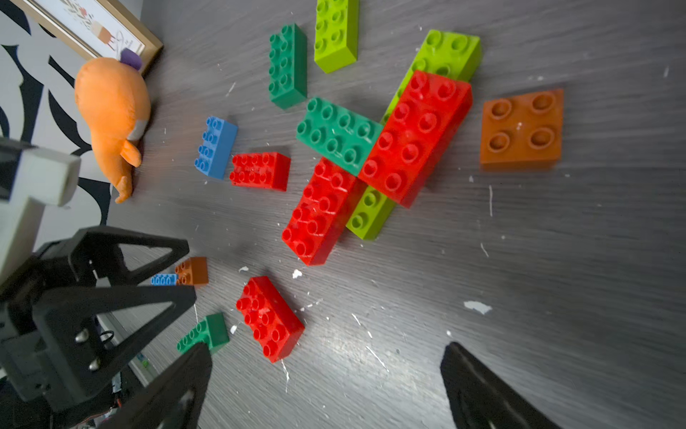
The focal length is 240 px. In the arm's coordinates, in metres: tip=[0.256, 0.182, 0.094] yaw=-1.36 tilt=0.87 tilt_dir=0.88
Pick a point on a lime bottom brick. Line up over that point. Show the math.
Lime bottom brick: at (375, 207)
Spot straight below the gripper: (404, 317)
Gap right in the picture ≈ -0.009 m
Gap up in the picture ≈ 0.066 m
Picture right, in the arm's axes = (cos(yaw), sin(yaw)) = (cos(-1.36), sin(-1.36)) = (0.209, -0.978)
Picture up, in the arm's axes = (-sin(yaw), cos(yaw)) = (0.978, 0.209)
Move = gap right × picture right + gap up × picture up = -0.009 × (0.209, -0.978) + 0.066 × (0.978, 0.209) = (0.063, 0.023) m
New position = tip + move = (0.256, 0.182) + (0.063, 0.023) = (0.319, 0.205) m
Distance to move = √(0.063² + 0.023²) = 0.067 m
Lined up already (within 0.02 m)? 0.067 ≥ 0.02, so no
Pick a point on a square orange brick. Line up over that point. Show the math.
Square orange brick: at (522, 119)
Spot straight below the gripper: (404, 317)
Gap right in the picture ≈ 0.071 m
Gap up in the picture ≈ 0.099 m
Picture right, in the arm's axes = (cos(yaw), sin(yaw)) = (cos(-1.36), sin(-1.36)) = (0.209, -0.978)
Picture up, in the arm's axes = (-sin(yaw), cos(yaw)) = (0.978, 0.209)
Move = gap right × picture right + gap up × picture up = 0.071 × (0.209, -0.978) + 0.099 × (0.978, 0.209) = (0.112, -0.049) m
New position = tip + move = (0.256, 0.182) + (0.112, -0.049) = (0.368, 0.133) m
Distance to move = √(0.112² + (-0.049)²) = 0.122 m
Lined up already (within 0.02 m)? 0.122 ≥ 0.02, so no
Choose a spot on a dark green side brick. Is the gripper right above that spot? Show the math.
Dark green side brick: at (287, 42)
Spot straight below the gripper: (404, 317)
Gap right in the picture ≈ -0.090 m
Gap up in the picture ≈ 0.221 m
Picture right, in the arm's axes = (cos(yaw), sin(yaw)) = (cos(-1.36), sin(-1.36)) = (0.209, -0.978)
Picture up, in the arm's axes = (-sin(yaw), cos(yaw)) = (0.978, 0.209)
Move = gap right × picture right + gap up × picture up = -0.090 × (0.209, -0.978) + 0.221 × (0.978, 0.209) = (0.197, 0.134) m
New position = tip + move = (0.256, 0.182) + (0.197, 0.134) = (0.453, 0.316) m
Distance to move = √(0.197² + 0.134²) = 0.238 m
Lined up (within 0.02 m)? 0.238 ≥ 0.02, so no
